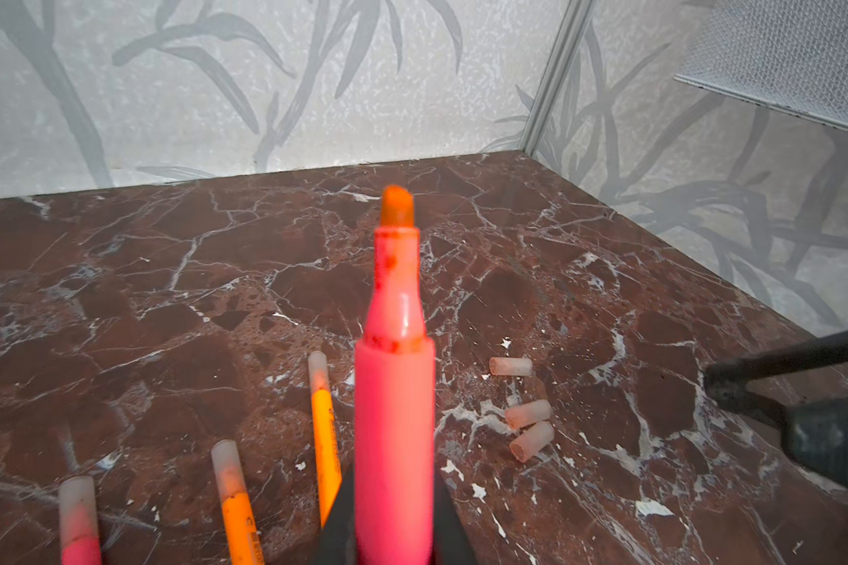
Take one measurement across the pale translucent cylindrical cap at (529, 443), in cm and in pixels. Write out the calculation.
Actual span ≈ 3.8 cm
Opposite edges: (514, 455), (552, 426)
Span in the image = √((552 - 514)² + (455 - 426)²) = 48 px
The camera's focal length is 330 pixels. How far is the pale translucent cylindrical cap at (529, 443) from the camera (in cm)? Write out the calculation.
Distance = focal length · actual span / span in the image = 330 · 3.8 / 48 = 26.1 cm
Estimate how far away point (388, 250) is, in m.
0.056
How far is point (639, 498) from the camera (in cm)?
24.8
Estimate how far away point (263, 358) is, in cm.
28.5
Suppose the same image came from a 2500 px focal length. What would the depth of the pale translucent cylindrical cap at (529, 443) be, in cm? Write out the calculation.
Distance = focal length · actual span / span in the image = 2500 · 3.8 / 48 = 197.9 cm
